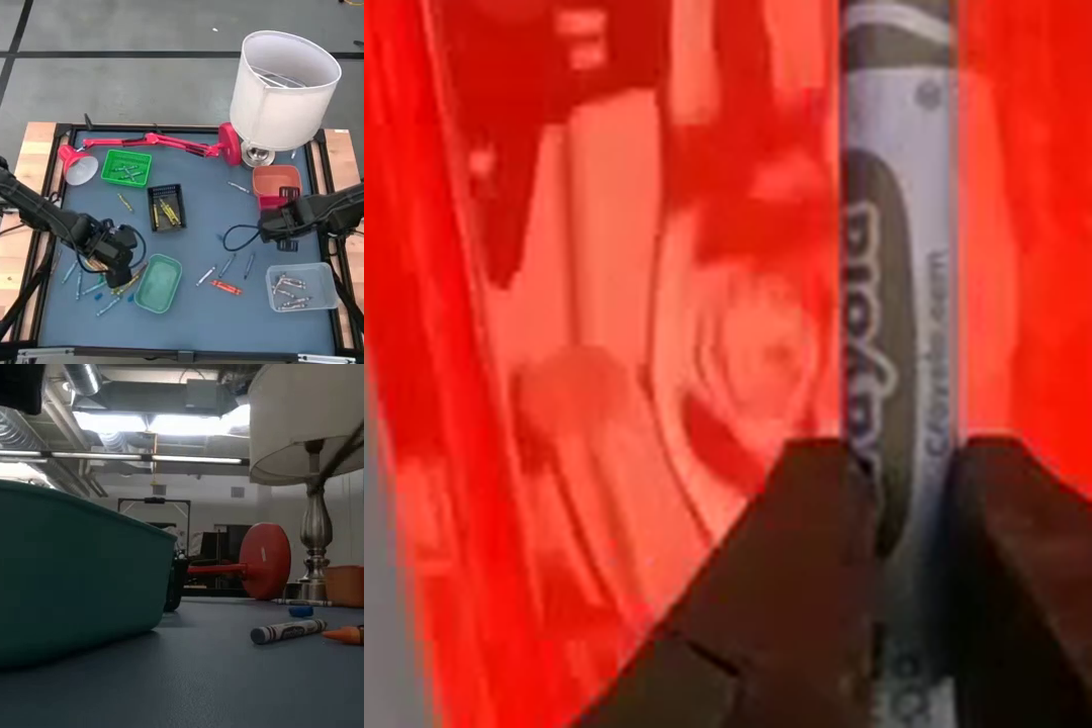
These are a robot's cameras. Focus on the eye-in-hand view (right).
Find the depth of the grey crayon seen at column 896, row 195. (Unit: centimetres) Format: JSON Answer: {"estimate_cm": 9.6}
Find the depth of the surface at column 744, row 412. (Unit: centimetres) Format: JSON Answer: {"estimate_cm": 18.6}
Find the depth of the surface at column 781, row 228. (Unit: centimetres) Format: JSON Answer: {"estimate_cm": 17.9}
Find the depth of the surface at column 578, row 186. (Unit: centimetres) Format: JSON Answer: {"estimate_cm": 16.8}
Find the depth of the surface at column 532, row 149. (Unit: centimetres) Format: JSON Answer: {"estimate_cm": 16.5}
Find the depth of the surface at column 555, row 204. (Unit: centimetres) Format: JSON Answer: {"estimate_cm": 16.8}
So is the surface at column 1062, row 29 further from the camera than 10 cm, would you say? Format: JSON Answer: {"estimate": true}
